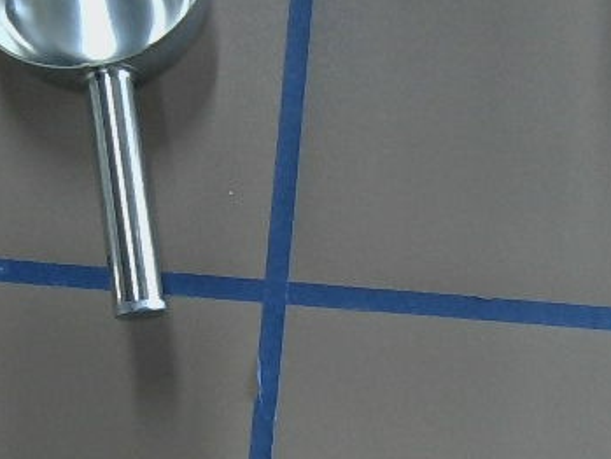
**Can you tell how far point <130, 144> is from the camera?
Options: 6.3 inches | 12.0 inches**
12.0 inches

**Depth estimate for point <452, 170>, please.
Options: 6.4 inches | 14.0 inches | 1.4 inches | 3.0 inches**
14.0 inches

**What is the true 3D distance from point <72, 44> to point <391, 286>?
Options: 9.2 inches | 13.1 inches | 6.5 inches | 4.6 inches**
6.5 inches

